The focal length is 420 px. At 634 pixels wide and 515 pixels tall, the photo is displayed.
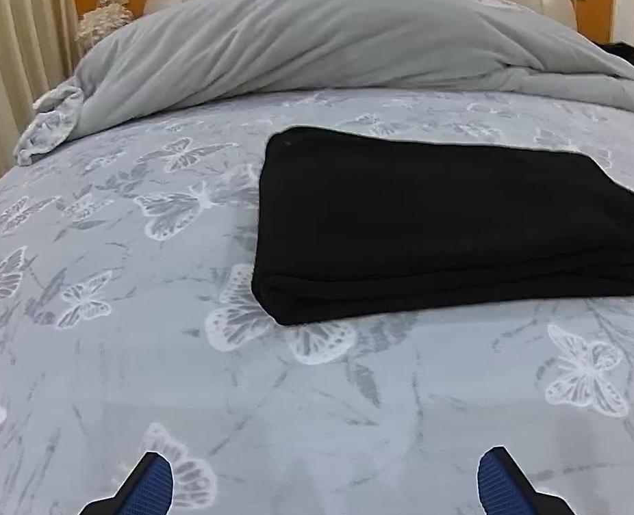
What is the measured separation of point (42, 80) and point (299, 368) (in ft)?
6.819

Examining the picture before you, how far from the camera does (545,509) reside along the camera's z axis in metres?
0.070

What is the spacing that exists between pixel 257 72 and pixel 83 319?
685mm

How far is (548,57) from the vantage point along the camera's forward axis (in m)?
0.888

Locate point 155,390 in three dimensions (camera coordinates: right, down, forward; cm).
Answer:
(-9.6, 7.5, 22.8)

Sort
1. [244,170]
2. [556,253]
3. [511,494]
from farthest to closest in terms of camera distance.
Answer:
[244,170], [556,253], [511,494]

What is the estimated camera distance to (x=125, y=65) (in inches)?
30.97

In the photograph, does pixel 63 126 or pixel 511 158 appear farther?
pixel 63 126

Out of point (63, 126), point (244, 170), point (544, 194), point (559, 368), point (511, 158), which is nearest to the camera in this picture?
point (559, 368)

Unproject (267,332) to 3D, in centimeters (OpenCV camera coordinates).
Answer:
(-3.1, 4.7, 26.2)

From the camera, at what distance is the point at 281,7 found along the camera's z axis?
2.492 feet

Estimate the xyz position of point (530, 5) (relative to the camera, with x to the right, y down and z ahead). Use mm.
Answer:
(863, -1125, 1407)

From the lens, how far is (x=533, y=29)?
2.852 ft

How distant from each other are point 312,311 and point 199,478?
12.2 cm

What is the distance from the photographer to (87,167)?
0.622 meters

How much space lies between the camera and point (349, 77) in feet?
2.785

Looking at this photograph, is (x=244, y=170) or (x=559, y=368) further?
(x=244, y=170)

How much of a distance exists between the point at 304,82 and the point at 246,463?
828mm

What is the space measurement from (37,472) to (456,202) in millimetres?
327

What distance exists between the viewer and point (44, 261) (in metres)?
0.376

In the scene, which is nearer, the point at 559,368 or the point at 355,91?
the point at 559,368

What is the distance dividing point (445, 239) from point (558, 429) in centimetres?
13.5

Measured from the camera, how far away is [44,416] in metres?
0.213
